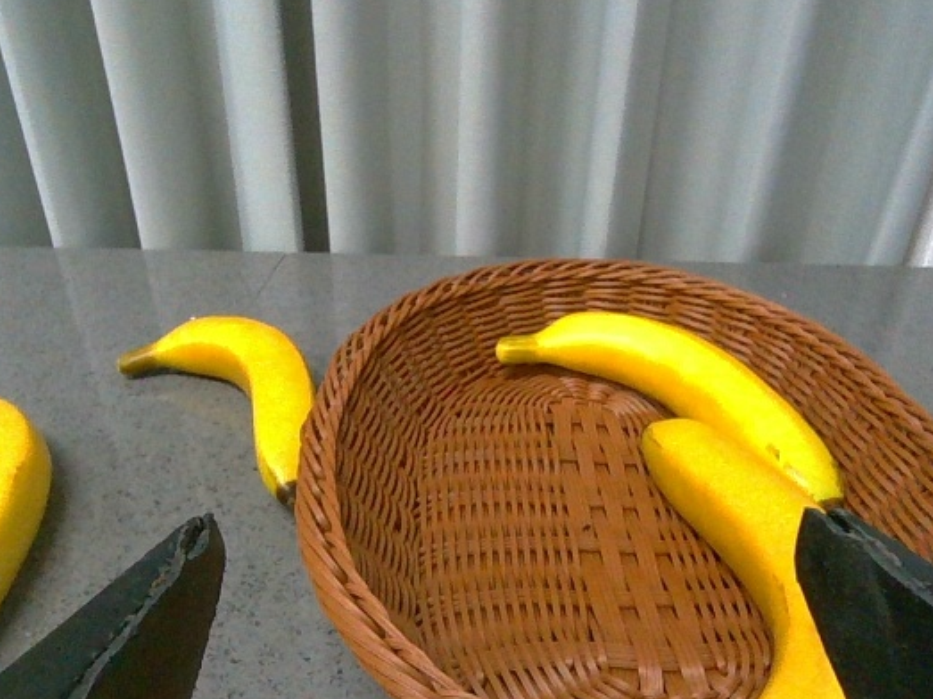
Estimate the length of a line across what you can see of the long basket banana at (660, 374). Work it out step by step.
Real size ≈ 15.8 cm
Endpoints: (548, 326), (826, 447)
Apparent size = √((826 - 548)² + (447 - 326)²) = 303 px
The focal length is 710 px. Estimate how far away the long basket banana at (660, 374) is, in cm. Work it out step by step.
Distance from the camera = focal length · real size / apparent size = 710 · 15.8 / 303 = 37.0 cm
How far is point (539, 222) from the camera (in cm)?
66.3
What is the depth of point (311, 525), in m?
0.235
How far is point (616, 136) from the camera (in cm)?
59.1
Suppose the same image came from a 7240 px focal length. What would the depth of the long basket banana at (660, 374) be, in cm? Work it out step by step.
Distance from the camera = focal length · real size / apparent size = 7240 · 15.8 / 303 = 377.5 cm
